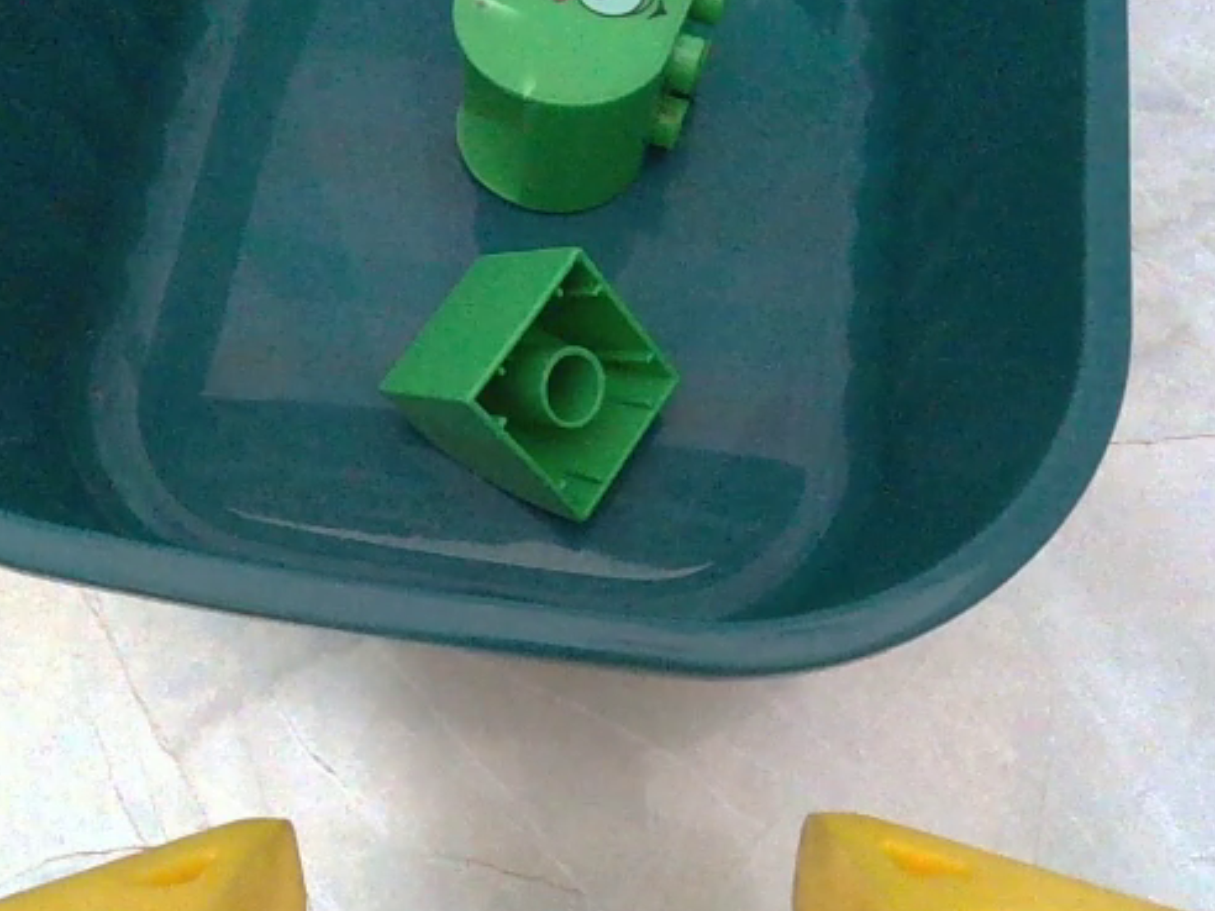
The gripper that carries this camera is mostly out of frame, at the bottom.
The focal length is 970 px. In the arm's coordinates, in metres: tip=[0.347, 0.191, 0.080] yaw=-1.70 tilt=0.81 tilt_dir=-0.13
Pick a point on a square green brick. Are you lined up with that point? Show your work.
Square green brick: pixel (532, 376)
Going straight down, the gripper lands at: (548, 864)
Error right in the picture: about -0.001 m
Error up in the picture: about 0.072 m
Picture right, in the arm's axes = (cos(yaw), sin(yaw)) = (cos(-1.70), sin(-1.70)) = (-0.129, -0.992)
Picture up, in the arm's axes = (-sin(yaw), cos(yaw)) = (0.992, -0.129)
Move = error right * picture right + error up * picture up = -0.001 * (-0.129, -0.992) + 0.072 * (0.992, -0.129) = (0.072, -0.008) m
New position = tip + move = (0.347, 0.191) + (0.072, -0.008) = (0.419, 0.183) m
Distance to move = sqrt(0.072^2 + (-0.008)^2) = 0.072 m
Lined up (within 0.02 m)? 0.072 >= 0.02, so no
